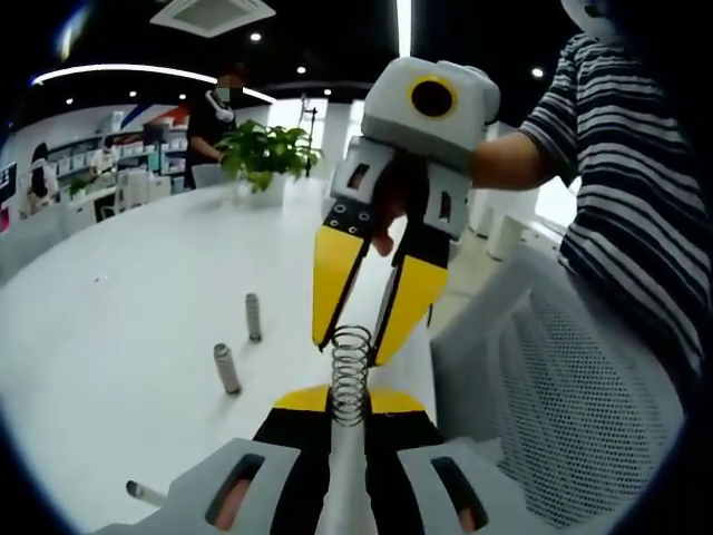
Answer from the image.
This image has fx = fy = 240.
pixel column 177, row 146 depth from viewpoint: 303 cm
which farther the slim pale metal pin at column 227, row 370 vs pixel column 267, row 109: Pixel column 267, row 109
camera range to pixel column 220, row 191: 105 cm
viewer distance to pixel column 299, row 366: 22 cm
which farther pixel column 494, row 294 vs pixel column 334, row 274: Pixel column 494, row 294
